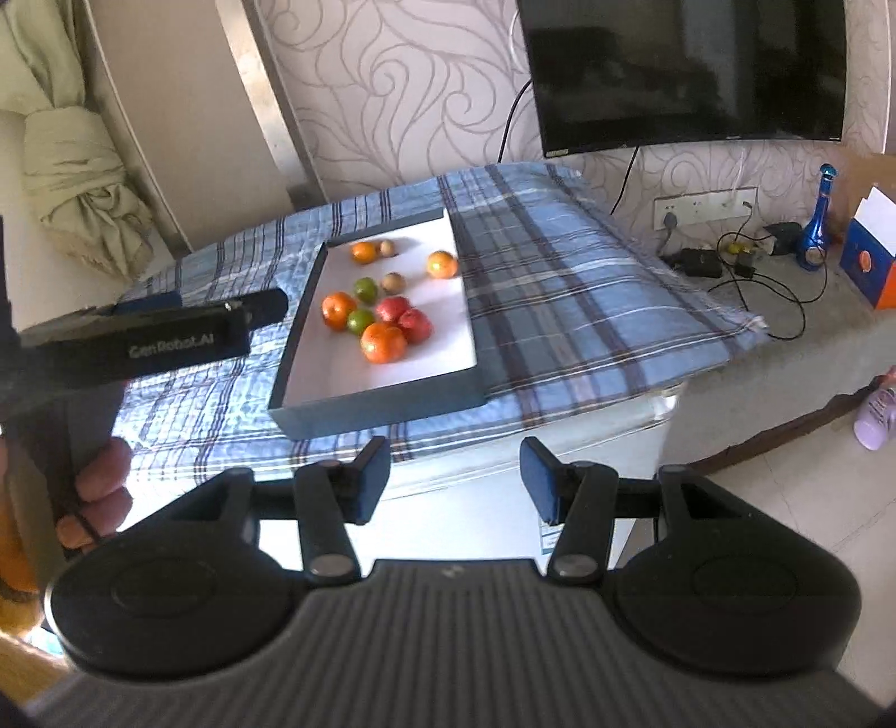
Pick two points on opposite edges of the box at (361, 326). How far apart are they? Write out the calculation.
Real size ~ 18.1 cm
Opposite edges: (287, 341), (466, 306)
Apparent size = sqrt((466 - 287)**2 + (341 - 306)**2) = 182 px
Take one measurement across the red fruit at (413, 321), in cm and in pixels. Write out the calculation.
Real size ~ 3.2 cm
Opposite edges: (406, 310), (424, 340)
Apparent size = sqrt((424 - 406)**2 + (340 - 310)**2) = 35 px
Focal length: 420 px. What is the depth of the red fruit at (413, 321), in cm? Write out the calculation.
Depth = focal length * real size / apparent size = 420 * 3.2 / 35 = 38.4 cm
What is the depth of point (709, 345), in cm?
30.6
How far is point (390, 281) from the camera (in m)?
0.45
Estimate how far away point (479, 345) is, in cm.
36.6
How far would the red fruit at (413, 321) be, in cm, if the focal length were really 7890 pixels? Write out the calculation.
Depth = focal length * real size / apparent size = 7890 * 3.2 / 35 = 721.4 cm
